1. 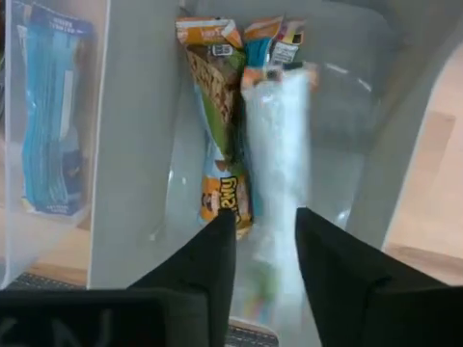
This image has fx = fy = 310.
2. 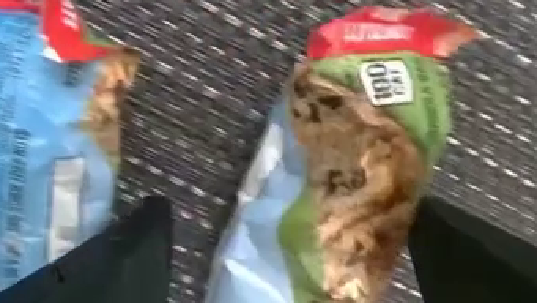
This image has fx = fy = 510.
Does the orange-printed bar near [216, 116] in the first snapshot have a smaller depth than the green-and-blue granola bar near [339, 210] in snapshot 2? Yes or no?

No.

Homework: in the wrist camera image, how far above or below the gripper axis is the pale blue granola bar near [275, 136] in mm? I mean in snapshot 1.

13mm up.

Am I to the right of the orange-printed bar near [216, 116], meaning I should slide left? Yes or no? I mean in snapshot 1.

Yes.

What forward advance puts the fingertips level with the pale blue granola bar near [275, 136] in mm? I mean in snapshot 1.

71mm.

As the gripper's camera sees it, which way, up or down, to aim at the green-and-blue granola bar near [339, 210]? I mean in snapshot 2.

Up.

